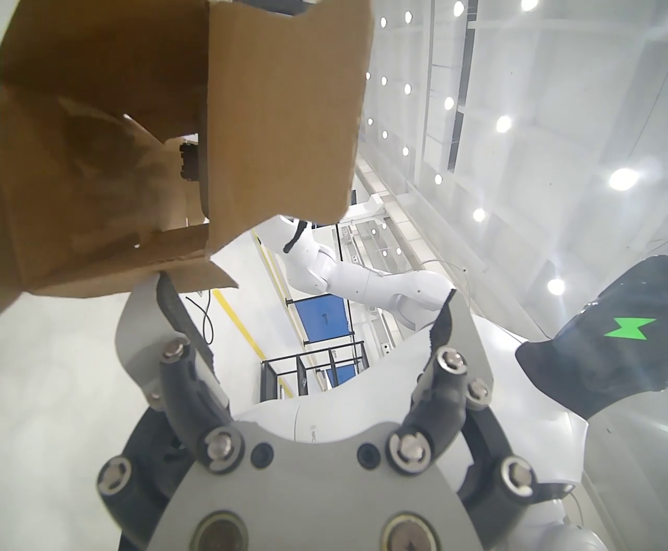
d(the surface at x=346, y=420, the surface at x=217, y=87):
491 mm.
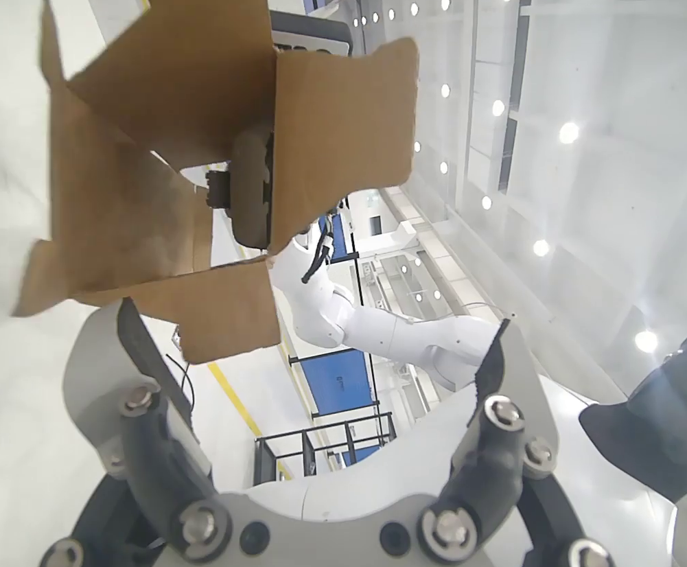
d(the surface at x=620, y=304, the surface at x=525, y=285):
1365 mm.
